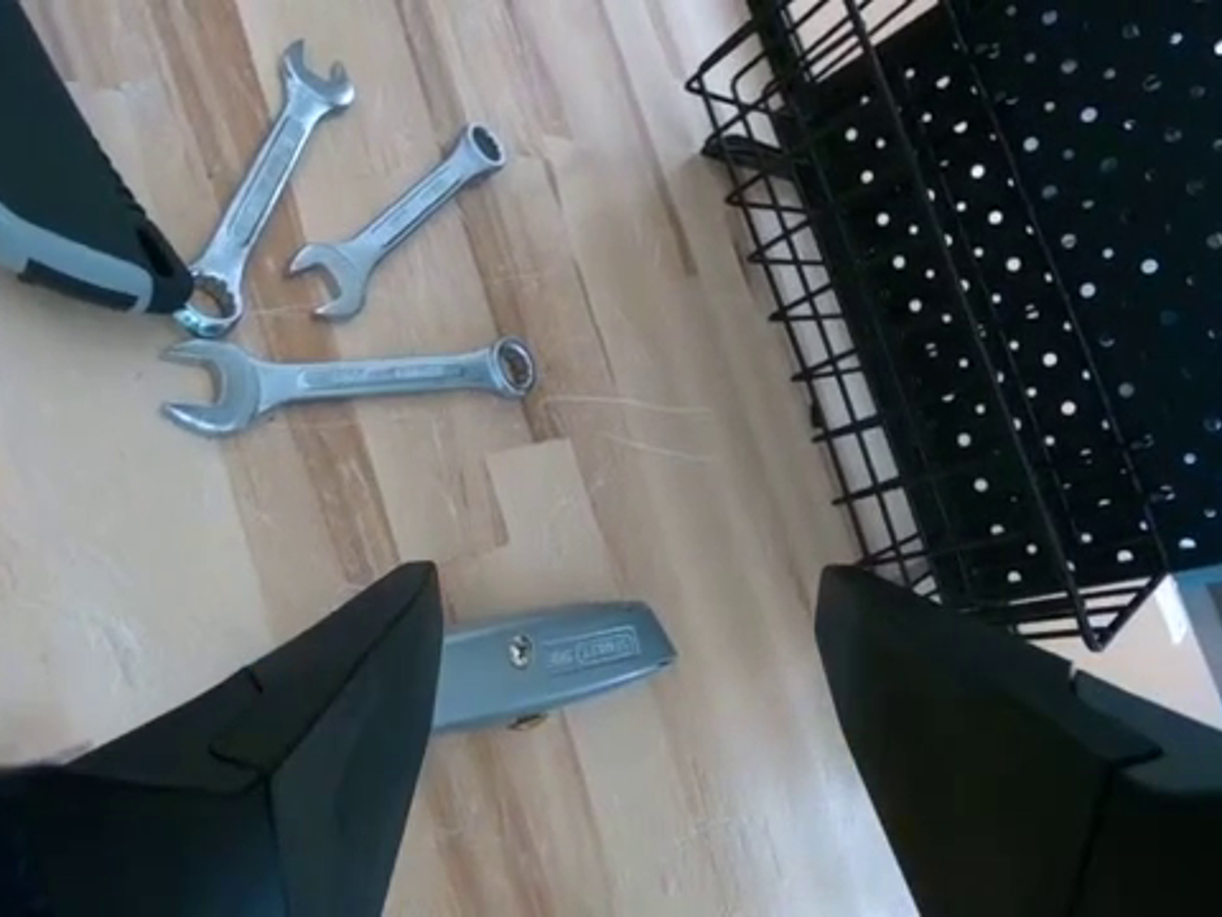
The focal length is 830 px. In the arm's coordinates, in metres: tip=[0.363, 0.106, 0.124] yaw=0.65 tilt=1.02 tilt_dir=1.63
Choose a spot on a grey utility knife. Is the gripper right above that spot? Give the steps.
Grey utility knife: at (548, 661)
Spot straight below the gripper: (240, 707)
Offset right in the image ~ 0.084 m
Offset up in the image ~ 0.019 m
Image right, in the arm's axes = (cos(yaw), sin(yaw)) = (cos(0.65), sin(0.65)) = (0.796, 0.605)
Image up, in the arm's axes = (-sin(yaw), cos(yaw)) = (-0.605, 0.796)
Move = offset right * image right + offset up * image up = 0.084 * (0.796, 0.605) + 0.019 * (-0.605, 0.796) = (0.055, 0.066) m
Goal = tip + move = (0.363, 0.106) + (0.055, 0.066) = (0.418, 0.172) m
Distance to move = sqrt(0.055**2 + 0.066**2) = 0.086 m
Lined up (within 0.02 m)? 0.086 >= 0.02, so no
